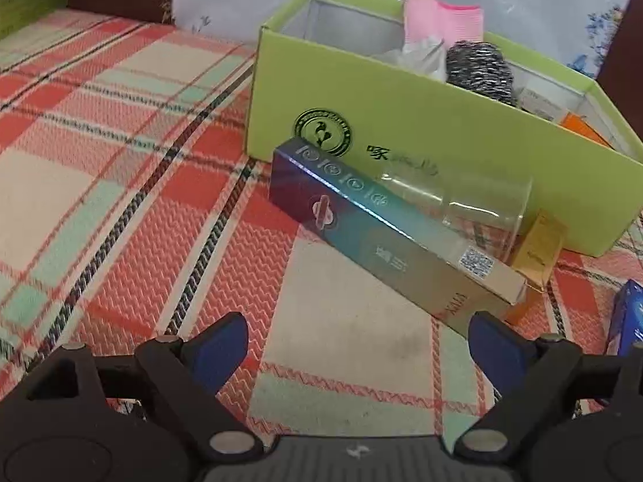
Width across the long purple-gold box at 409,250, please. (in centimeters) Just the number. 4.1
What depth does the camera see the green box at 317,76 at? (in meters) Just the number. 0.226
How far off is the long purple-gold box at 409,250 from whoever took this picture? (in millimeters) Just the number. 203
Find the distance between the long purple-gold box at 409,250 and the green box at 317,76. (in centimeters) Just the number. 10.6
